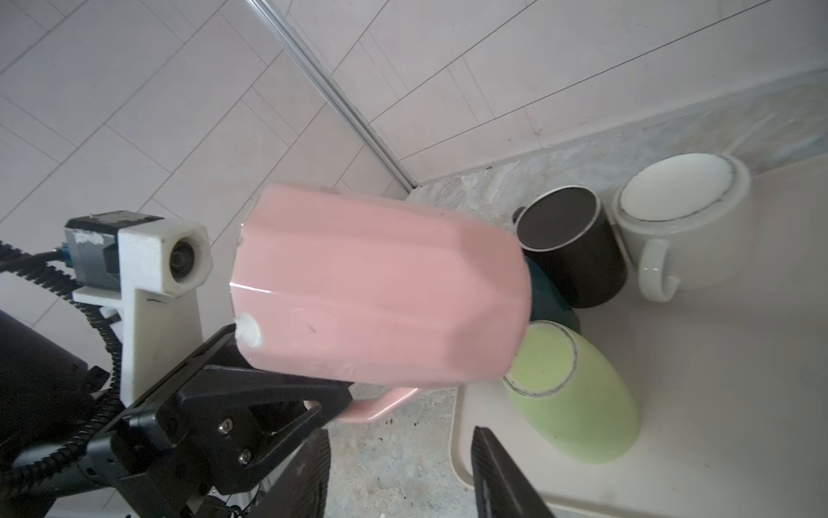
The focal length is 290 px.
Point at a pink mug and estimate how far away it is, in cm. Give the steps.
Location: (381, 290)
Edge pixels: (230, 283), (521, 340)
Apparent size = sqrt((521 - 230)^2 + (340 - 283)^2) = 297 px
True size: about 9.4 cm
Depth = focal length * true size / apparent size = 290 * 9.4 / 297 = 9.2 cm
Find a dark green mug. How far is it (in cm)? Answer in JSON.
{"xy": [550, 306], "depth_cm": 26.3}
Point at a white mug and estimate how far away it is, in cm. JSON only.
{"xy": [682, 207], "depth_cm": 22.1}
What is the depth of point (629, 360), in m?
0.261
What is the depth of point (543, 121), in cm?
51.1
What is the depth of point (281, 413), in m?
0.176
